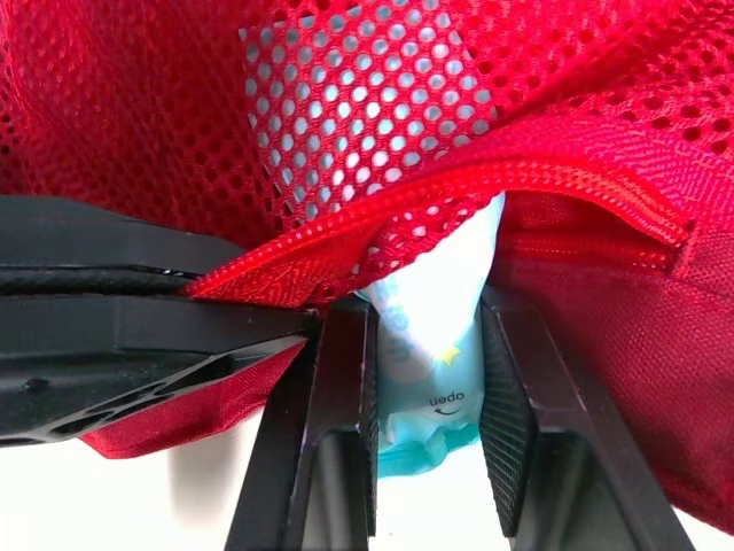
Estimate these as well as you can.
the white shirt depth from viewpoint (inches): Can't see any white shirt.
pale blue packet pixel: x=429, y=390
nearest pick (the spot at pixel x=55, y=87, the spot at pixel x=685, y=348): spot at pixel x=685, y=348
